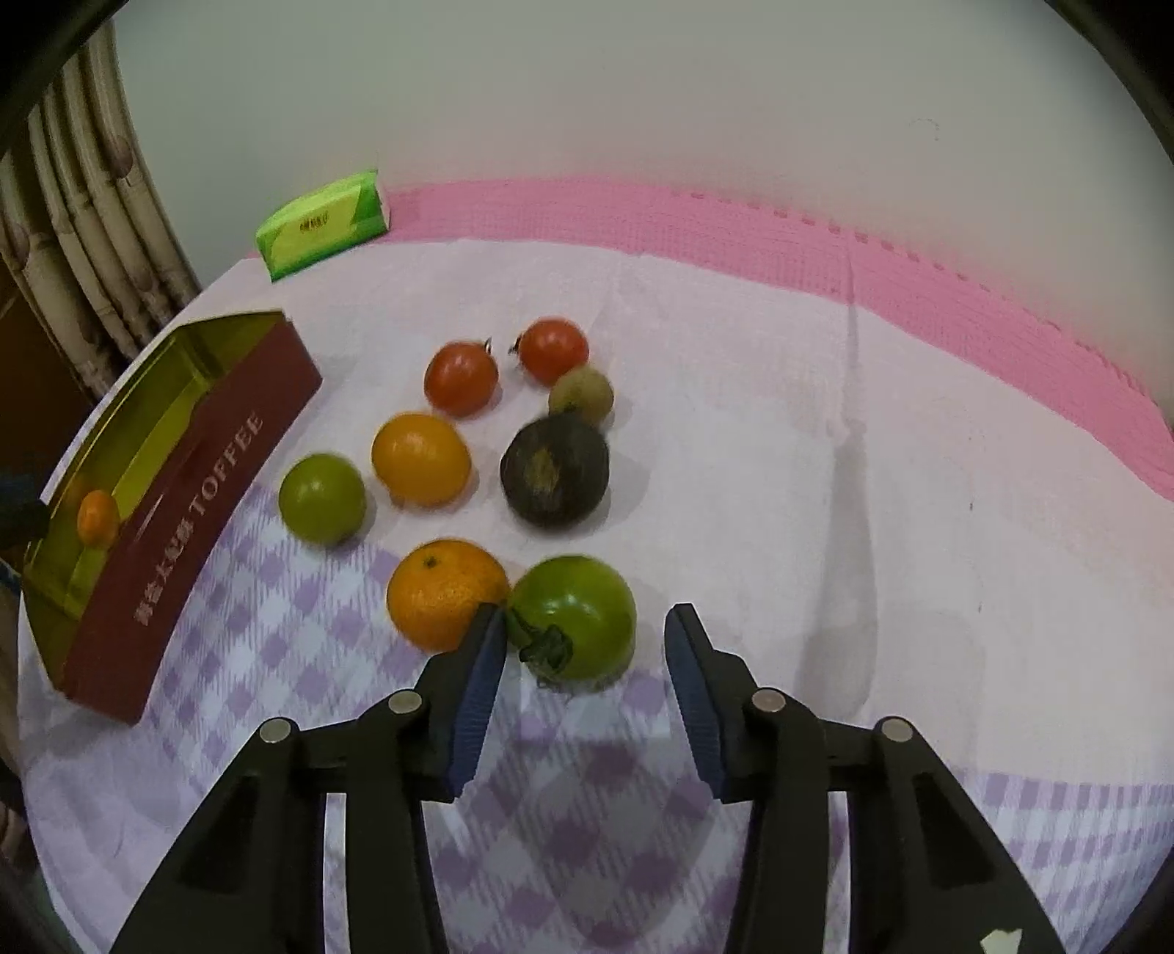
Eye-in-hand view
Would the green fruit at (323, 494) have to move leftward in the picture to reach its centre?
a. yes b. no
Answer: b
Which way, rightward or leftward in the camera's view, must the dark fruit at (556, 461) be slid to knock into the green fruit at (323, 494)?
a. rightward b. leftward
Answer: b
